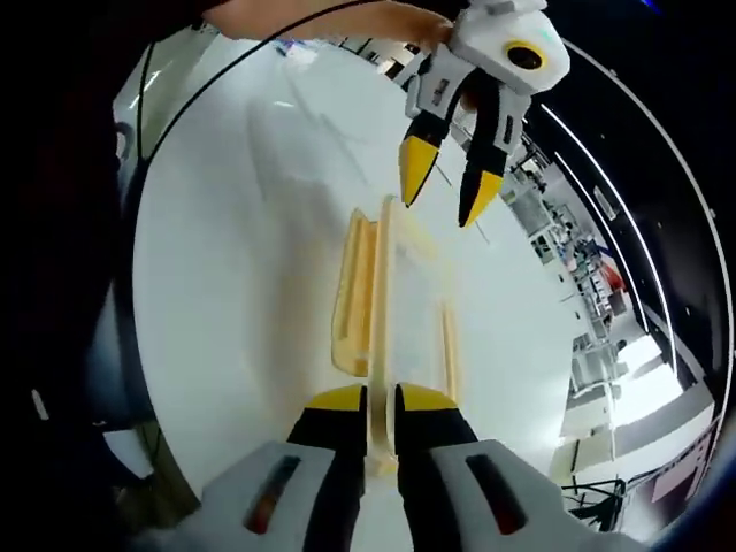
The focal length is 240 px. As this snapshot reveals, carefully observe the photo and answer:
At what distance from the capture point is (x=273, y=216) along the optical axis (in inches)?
7.43

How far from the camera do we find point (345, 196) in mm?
265

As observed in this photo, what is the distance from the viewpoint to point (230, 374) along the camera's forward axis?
0.378ft

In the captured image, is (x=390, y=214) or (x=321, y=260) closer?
(x=390, y=214)

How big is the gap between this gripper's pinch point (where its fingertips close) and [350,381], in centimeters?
5.3

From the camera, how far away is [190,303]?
0.382 feet

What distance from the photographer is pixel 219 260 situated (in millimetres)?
142

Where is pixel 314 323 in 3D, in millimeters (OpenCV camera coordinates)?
(-50, 31, 169)

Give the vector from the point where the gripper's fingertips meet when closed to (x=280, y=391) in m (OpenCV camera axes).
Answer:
(-0.075, 0.013, 0.002)

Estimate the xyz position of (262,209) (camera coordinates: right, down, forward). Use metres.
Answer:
(-0.104, -0.061, 0.185)

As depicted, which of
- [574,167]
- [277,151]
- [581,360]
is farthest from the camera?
[574,167]

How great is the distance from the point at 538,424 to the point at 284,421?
401mm

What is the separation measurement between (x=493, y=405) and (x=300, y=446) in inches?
10.55

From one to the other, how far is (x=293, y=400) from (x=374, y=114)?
0.618 meters

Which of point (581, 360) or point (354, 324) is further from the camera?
point (581, 360)

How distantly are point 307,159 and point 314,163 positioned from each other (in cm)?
1.1

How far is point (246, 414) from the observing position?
0.357 ft

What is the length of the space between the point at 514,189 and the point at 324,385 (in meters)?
2.548

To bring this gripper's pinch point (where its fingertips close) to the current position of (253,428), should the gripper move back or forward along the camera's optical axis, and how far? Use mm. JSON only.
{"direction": "back", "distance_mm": 21}

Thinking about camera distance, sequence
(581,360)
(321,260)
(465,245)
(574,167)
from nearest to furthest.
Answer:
1. (321,260)
2. (465,245)
3. (581,360)
4. (574,167)

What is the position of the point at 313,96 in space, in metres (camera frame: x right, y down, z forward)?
(-0.142, -0.372, 0.369)

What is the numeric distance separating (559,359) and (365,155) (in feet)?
2.212

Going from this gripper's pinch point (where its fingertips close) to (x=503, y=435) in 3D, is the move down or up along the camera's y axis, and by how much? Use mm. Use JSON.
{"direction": "down", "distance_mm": 137}

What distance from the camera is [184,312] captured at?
0.366 ft

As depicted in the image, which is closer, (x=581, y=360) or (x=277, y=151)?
(x=277, y=151)

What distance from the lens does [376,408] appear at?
0.346ft

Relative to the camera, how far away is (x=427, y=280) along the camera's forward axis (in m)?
0.280
